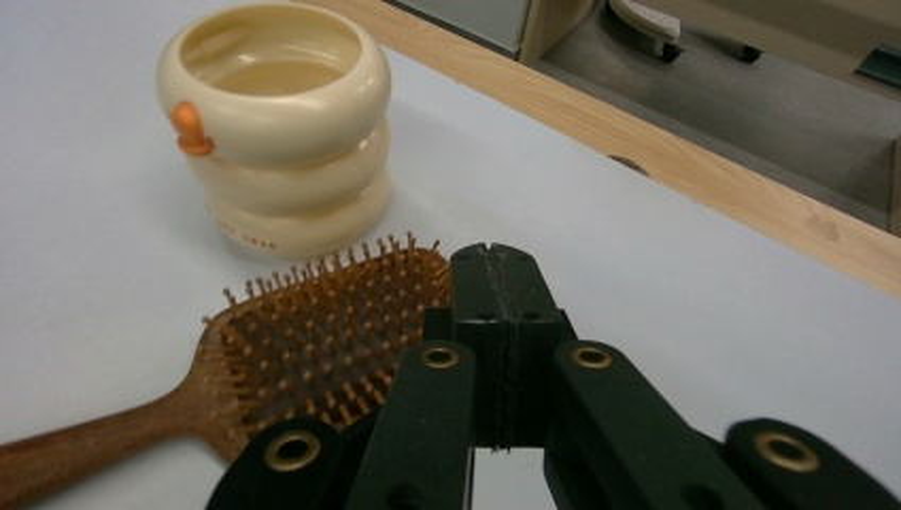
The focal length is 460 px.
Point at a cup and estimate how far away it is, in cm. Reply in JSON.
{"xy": [277, 126], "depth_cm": 18.3}
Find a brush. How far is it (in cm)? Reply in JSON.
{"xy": [321, 332], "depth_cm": 18.8}
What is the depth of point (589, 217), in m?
0.297
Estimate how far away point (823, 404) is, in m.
0.234
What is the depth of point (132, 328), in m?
0.220
